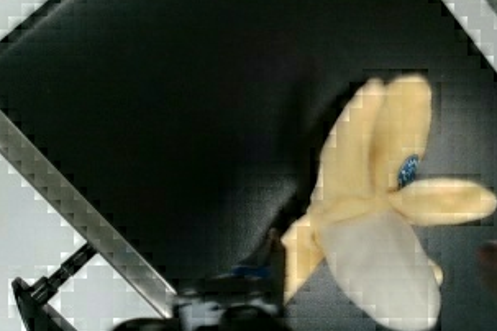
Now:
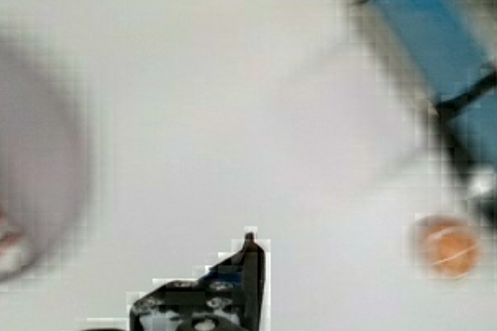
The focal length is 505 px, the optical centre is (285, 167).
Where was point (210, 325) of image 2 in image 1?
on the gripper
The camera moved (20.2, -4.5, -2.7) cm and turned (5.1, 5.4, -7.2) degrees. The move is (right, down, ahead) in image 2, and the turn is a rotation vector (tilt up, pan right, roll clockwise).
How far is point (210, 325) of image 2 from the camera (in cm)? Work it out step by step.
Match in image 1: it moves with the camera, so can't triangulate
Depth ≈ 10.3 cm
